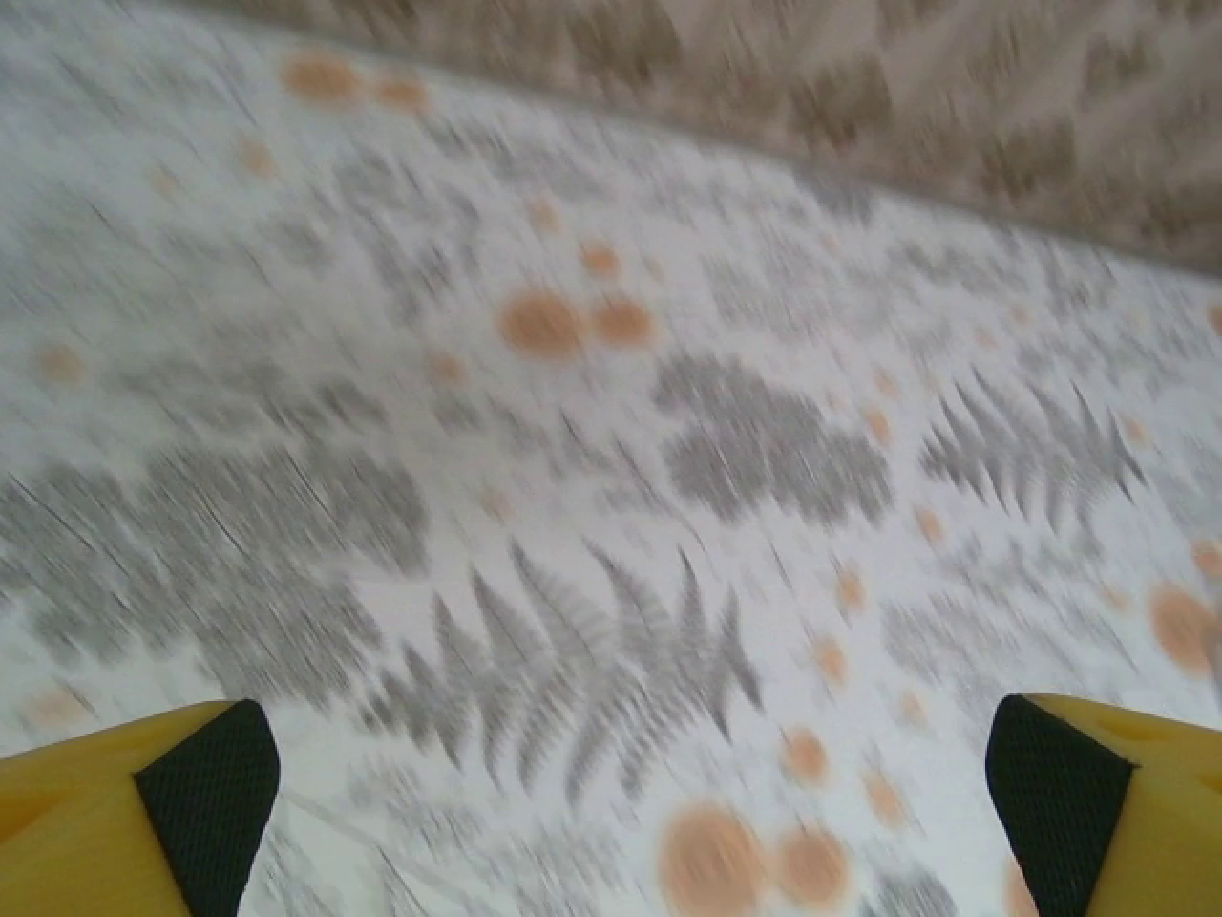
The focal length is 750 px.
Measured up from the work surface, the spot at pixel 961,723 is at 0.00 m.
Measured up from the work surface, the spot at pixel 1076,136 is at 0.05 m.
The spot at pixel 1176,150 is 0.06 m above the work surface.
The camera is 0.29 m above the work surface.
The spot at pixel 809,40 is 0.06 m above the work surface.
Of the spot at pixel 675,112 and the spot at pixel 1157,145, the spot at pixel 1157,145 is higher.
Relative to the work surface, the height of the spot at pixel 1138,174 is 0.04 m.
